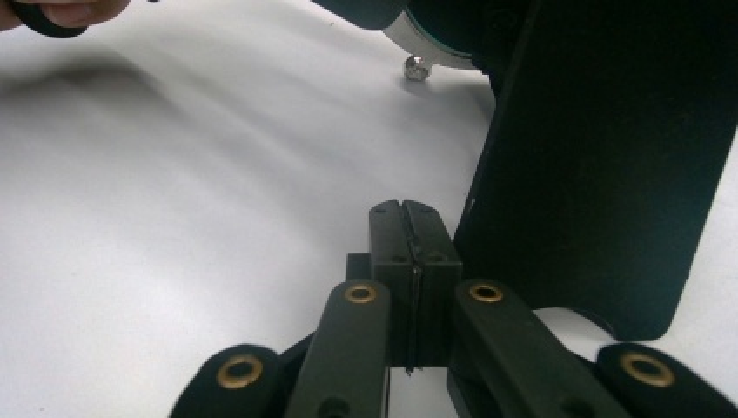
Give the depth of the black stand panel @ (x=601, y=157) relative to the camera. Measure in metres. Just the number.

0.099

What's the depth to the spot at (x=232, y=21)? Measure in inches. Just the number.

8.0

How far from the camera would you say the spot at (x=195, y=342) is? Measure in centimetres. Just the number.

10.8

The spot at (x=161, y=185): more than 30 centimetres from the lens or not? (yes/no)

no

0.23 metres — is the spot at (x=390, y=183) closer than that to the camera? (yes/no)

yes

